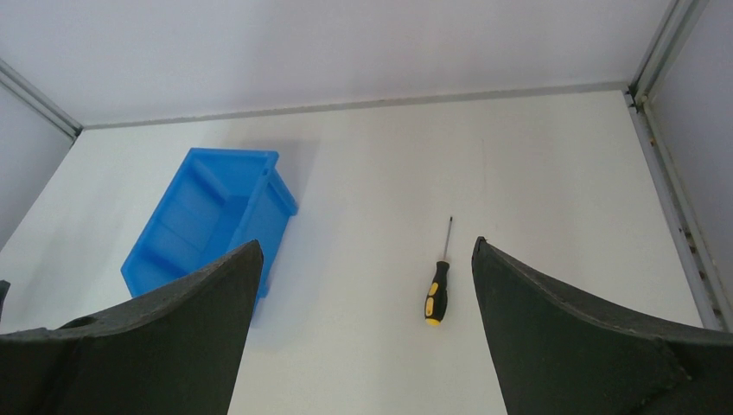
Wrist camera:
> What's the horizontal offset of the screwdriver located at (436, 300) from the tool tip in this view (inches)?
3.3 in to the right
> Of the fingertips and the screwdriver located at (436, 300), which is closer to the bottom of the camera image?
the screwdriver located at (436, 300)
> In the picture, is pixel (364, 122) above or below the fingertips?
above
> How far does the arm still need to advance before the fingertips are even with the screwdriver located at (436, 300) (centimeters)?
~11.7 cm
